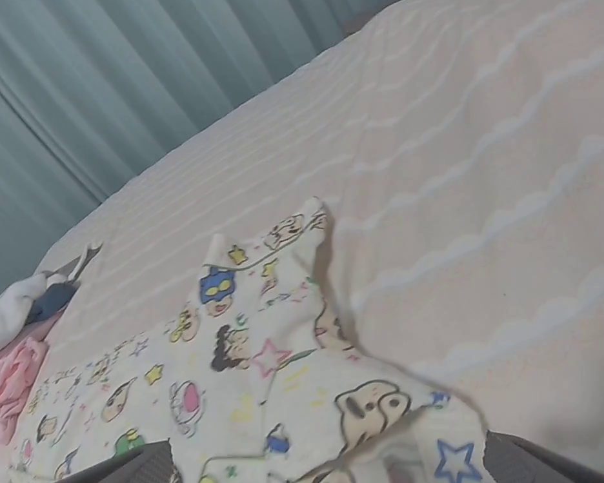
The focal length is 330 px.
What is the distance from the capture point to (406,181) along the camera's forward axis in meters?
0.303

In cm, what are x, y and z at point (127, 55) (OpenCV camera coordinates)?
(-72.7, -78.5, 122.8)

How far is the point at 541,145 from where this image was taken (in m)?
0.211

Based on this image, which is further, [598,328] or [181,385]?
[181,385]

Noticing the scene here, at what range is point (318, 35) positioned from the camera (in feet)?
4.400

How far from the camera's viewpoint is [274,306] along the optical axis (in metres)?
0.226

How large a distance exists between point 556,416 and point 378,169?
0.899ft

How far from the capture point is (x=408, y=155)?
0.326m

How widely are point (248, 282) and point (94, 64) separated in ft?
4.800

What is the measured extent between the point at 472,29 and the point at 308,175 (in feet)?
0.886

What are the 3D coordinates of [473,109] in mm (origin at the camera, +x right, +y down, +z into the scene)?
(160, -128, 286)

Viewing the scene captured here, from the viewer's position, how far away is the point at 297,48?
133.1 cm

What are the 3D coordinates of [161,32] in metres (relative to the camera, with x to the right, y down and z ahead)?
(-0.574, -0.856, 1.201)

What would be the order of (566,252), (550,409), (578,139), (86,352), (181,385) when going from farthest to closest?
1. (86,352)
2. (181,385)
3. (578,139)
4. (566,252)
5. (550,409)

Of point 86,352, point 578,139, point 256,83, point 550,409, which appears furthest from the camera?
point 256,83

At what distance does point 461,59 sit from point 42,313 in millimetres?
848

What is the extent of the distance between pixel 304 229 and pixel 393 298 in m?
0.136

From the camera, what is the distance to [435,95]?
0.353 meters

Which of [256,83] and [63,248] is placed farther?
[256,83]

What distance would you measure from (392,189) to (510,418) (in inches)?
8.70

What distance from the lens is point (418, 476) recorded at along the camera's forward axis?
0.446ft

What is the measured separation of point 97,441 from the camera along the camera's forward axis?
0.887 feet
